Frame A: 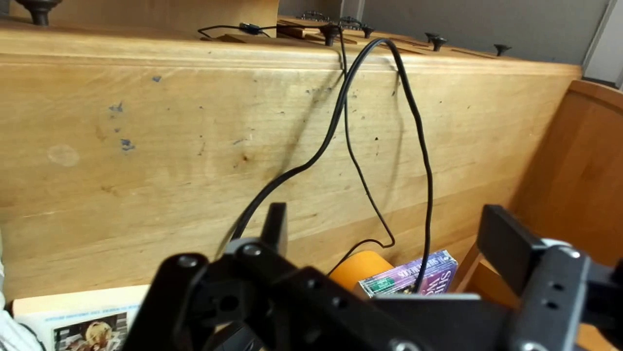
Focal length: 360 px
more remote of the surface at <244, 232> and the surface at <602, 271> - the surface at <244, 232>
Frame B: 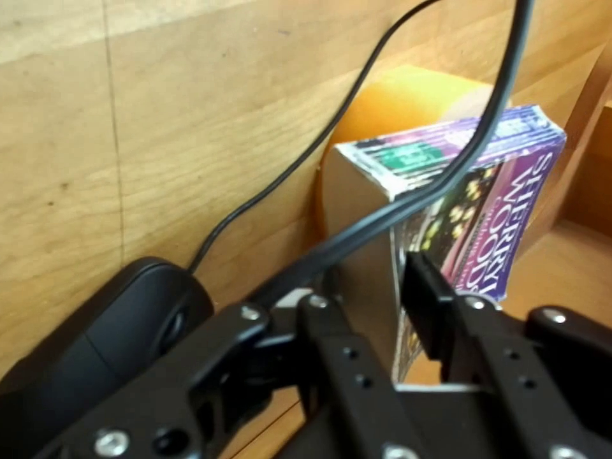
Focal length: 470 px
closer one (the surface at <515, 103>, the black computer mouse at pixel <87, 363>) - the black computer mouse at pixel <87, 363>
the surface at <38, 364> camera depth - 0.165 meters
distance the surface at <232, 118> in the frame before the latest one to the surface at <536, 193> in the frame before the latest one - 0.638 meters
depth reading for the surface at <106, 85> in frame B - 0.150 meters
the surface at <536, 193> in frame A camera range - 0.684 meters
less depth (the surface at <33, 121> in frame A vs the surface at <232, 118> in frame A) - the surface at <33, 121> in frame A
